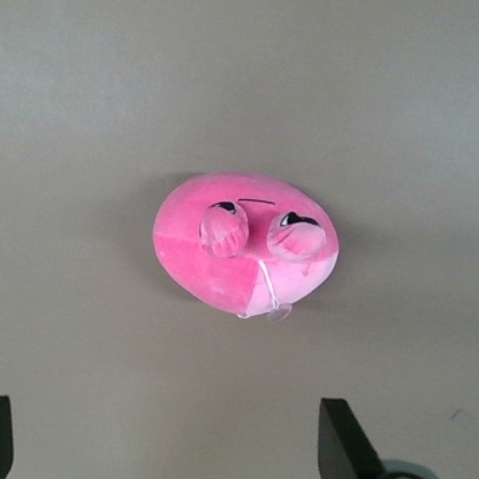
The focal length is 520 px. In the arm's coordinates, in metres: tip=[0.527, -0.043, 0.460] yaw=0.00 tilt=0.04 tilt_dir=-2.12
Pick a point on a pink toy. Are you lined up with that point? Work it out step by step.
Pink toy: at (240, 238)
Going straight down, the gripper lands at: (195, 254)
Gap right in the image ≈ 0.040 m
Gap up in the image ≈ 0.020 m
Image right, in the arm's axes = (cos(yaw), sin(yaw)) = (cos(0.00), sin(0.00)) = (1.000, 0.000)
Image up, in the arm's axes = (-sin(yaw), cos(yaw)) = (0.000, 1.000)
Move = gap right × image right + gap up × image up = 0.040 × (1.000, 0.000) + 0.020 × (0.000, 1.000) = (0.040, 0.020) m
Target = tip + move = (0.527, -0.043) + (0.040, 0.020) = (0.567, -0.023) m
Length of the move = √(0.040² + 0.020²) = 0.045 m
Lined up (within 0.02 m)? 0.045 ≥ 0.02, so no
